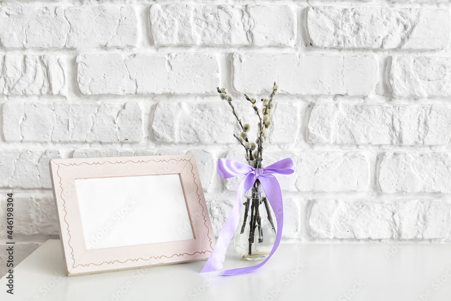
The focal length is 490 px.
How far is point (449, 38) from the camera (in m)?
0.73
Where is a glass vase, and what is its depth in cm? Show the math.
Position in the image: (255, 223)
Edge pixels: (254, 259), (257, 161)
Size in pixels = √((257 - 254)² + (259 - 161)²) = 98 px
Real size ≈ 13.3 cm
Distance from the camera = focal length × real size / size in pixels = 490 × 13.3 / 98 = 66.5 cm
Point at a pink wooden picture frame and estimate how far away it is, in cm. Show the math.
Position in the image: (129, 252)
Edge pixels: (57, 209), (209, 219)
Size in pixels = √((209 - 57)² + (219 - 209)²) = 152 px
Real size ≈ 20.0 cm
Distance from the camera = focal length × real size / size in pixels = 490 × 20.0 / 152 = 64.5 cm
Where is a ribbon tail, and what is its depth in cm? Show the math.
Position in the image: (278, 213)
Edge pixels: (248, 272), (278, 182)
Size in pixels = √((278 - 248)² + (272 - 182)²) = 95 px
Real size ≈ 12.5 cm
Distance from the camera = focal length × real size / size in pixels = 490 × 12.5 / 95 = 64.5 cm
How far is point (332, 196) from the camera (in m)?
0.75
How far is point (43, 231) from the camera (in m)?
0.75
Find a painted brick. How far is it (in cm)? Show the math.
Position in the image: (219, 30)
Edge pixels: (150, 23), (296, 25)
Size in pixels = √((296 - 150)² + (25 - 23)²) = 146 px
Real size ≈ 21.5 cm
Distance from the camera = focal length × real size / size in pixels = 490 × 21.5 / 146 = 72.2 cm
